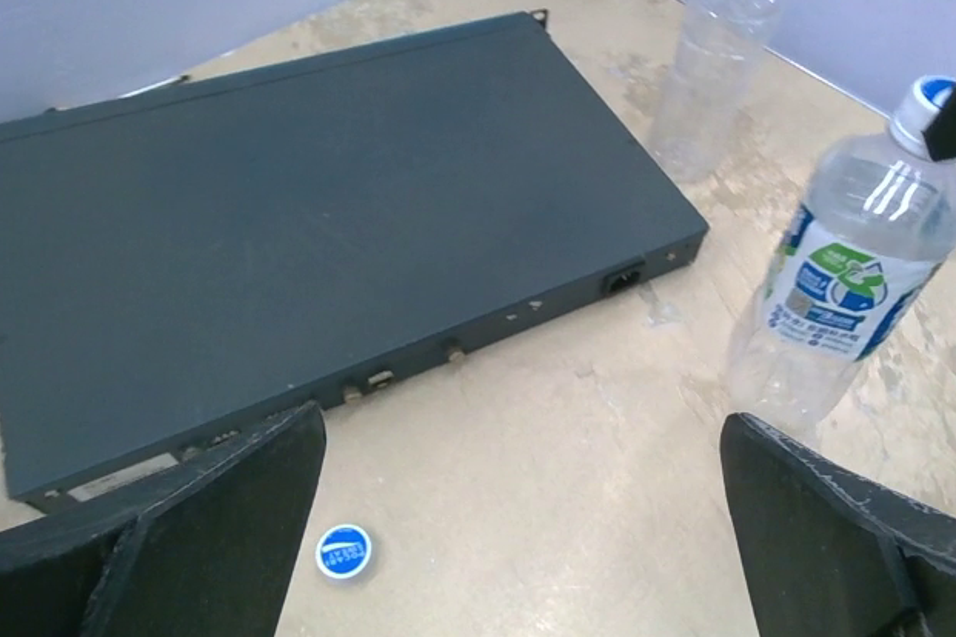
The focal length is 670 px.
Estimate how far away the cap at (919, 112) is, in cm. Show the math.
Physical span ~ 3.0 cm
Edges: (905, 150), (933, 75)
Span in the image = sqrt((933 - 905)**2 + (150 - 75)**2) = 80 px
Distance from the camera = focal length * physical span / span in the image = 670 * 3.0 / 80 = 25.1 cm
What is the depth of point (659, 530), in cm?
39.7
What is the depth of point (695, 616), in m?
0.373
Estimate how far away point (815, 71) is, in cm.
72.3
